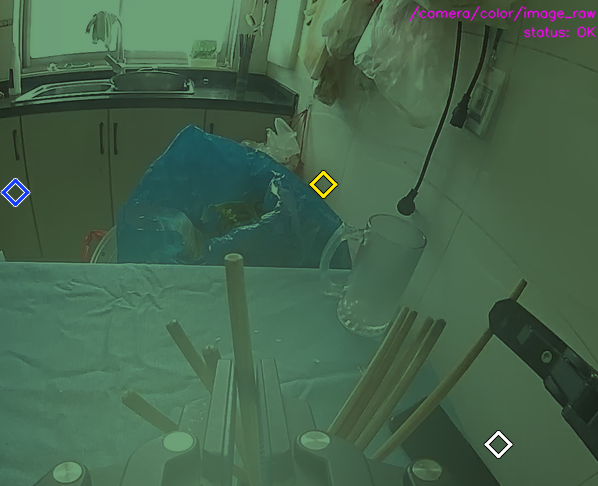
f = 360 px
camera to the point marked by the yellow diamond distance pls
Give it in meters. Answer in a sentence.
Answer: In this image, the depth of the point marked by the yellow diamond is roughly 1.111 m.
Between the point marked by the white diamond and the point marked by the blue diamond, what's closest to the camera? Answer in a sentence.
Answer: Measured from the camera, the closer of the point marked by the white diamond and the point marked by the blue diamond is the point marked by the white diamond.
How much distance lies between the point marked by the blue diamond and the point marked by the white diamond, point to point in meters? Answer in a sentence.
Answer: The straight-line distance between the point marked by the blue diamond and the point marked by the white diamond is 1.737 m.
